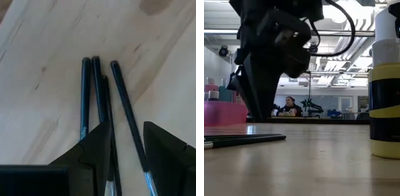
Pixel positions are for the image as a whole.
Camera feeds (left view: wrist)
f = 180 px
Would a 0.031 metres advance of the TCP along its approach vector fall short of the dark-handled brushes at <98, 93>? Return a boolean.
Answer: false
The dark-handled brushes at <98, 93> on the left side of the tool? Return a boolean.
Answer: true
